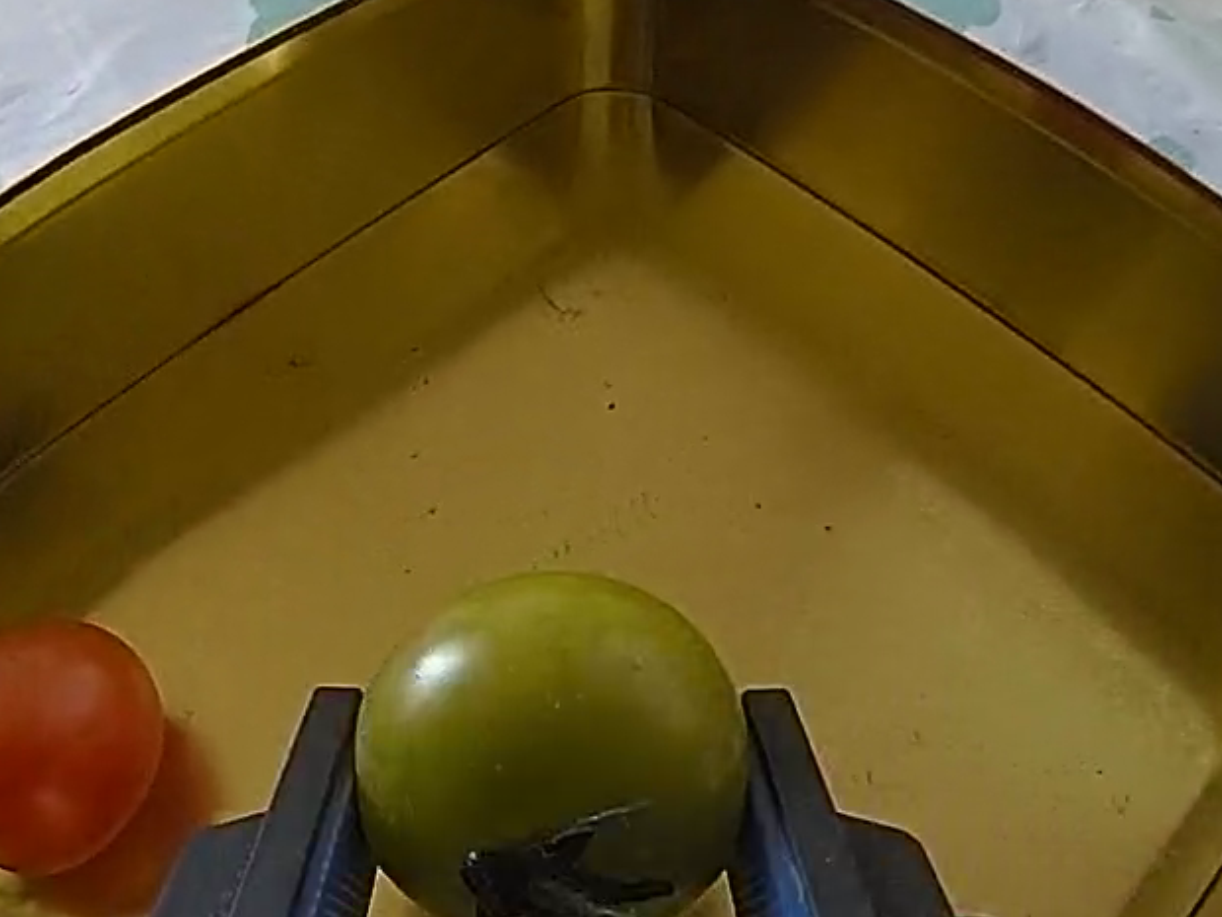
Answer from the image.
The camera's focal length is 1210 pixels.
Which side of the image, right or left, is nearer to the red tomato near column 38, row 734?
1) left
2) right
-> 1)
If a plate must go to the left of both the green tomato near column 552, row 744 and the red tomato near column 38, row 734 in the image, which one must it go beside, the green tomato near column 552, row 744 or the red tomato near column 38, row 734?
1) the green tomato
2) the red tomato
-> 2)
